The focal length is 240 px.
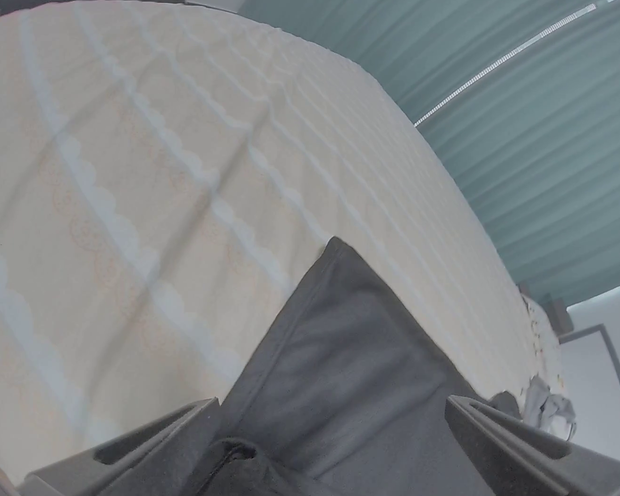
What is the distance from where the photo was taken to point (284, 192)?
0.238m

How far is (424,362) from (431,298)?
0.115 meters

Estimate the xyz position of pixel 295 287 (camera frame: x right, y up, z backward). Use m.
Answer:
(-0.011, -0.031, -0.192)

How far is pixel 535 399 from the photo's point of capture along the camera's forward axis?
16.78 inches

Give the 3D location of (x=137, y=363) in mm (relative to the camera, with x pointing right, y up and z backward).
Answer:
(-93, -57, -106)

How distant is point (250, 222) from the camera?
7.74 inches

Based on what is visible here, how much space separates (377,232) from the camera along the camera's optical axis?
31.2 cm

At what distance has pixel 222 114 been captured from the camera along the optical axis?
23.8 cm

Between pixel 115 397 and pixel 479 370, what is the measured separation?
48.7 cm

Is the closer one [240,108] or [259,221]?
[259,221]

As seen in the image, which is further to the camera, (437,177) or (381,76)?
(381,76)

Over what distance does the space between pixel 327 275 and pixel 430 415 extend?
192 mm

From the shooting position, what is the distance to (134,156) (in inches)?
6.24

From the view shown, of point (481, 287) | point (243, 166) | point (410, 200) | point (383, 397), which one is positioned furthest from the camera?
point (481, 287)

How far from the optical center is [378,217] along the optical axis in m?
0.335

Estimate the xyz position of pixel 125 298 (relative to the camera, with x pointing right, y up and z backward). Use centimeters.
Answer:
(-10.3, -2.5, -11.7)

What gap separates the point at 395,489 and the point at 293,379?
143 mm

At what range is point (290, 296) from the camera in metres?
0.184

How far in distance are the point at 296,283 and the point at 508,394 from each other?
20.64 inches

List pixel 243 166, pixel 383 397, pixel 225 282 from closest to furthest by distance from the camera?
1. pixel 225 282
2. pixel 383 397
3. pixel 243 166

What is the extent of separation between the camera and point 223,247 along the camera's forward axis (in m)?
0.171

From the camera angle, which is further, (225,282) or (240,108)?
(240,108)

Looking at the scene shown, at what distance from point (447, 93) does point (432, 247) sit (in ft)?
4.236
